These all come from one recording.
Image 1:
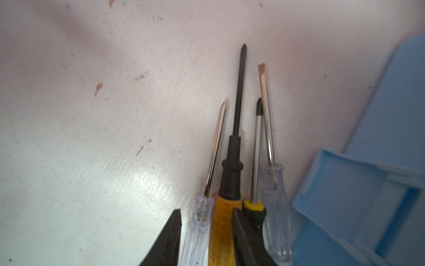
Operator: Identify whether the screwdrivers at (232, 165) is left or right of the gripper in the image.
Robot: right
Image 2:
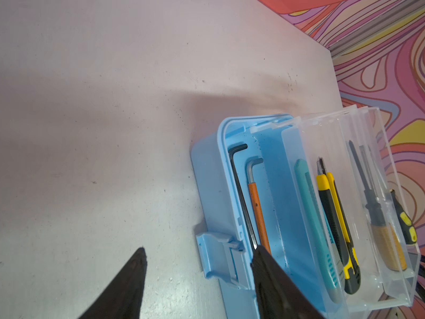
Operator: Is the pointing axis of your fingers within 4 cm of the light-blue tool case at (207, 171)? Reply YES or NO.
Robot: YES
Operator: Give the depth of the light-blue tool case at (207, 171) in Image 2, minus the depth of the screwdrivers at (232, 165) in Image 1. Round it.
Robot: 9 cm
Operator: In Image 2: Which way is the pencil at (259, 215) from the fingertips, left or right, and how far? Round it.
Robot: 9 cm right
